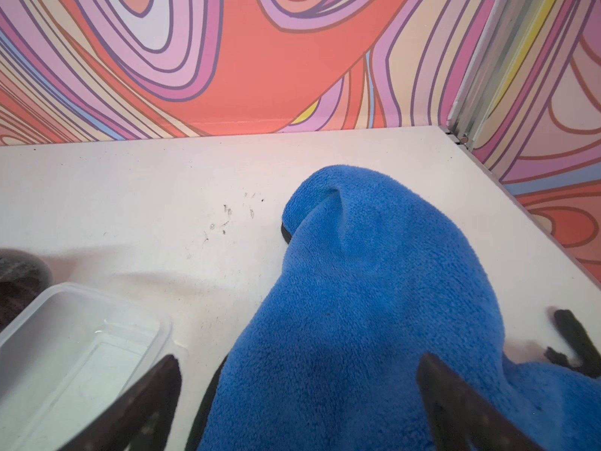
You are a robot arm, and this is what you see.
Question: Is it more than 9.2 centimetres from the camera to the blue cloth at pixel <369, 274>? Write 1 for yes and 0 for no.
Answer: 1

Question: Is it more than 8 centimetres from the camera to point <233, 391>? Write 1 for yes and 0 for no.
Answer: 1

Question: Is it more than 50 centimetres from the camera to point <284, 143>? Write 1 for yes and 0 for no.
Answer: 0

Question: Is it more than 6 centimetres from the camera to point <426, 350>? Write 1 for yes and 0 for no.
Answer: 1

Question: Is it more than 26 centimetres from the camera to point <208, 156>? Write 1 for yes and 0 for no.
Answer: 1

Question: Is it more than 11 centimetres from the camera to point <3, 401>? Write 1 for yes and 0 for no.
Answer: 1

